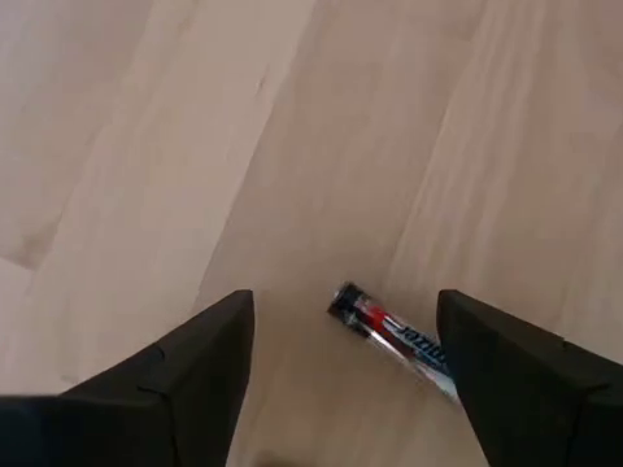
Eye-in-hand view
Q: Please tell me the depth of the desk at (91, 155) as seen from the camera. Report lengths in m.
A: 0.13 m.
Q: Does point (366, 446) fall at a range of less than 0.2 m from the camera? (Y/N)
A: Y.
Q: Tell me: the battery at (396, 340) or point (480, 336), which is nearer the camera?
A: Point (480, 336).
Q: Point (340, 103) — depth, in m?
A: 0.12 m.
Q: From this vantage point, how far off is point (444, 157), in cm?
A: 12 cm.
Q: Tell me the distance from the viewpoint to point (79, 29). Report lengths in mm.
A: 132 mm.
